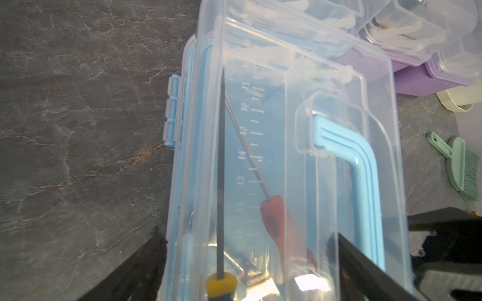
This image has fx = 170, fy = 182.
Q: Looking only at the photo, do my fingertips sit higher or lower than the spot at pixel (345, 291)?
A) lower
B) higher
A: B) higher
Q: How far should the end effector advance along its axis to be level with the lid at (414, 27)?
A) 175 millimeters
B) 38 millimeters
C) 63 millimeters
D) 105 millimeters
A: A) 175 millimeters
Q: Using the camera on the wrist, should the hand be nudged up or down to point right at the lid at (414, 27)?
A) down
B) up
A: B) up
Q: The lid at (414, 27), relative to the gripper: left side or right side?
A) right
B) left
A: A) right
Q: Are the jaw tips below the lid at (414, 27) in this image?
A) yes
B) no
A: A) yes
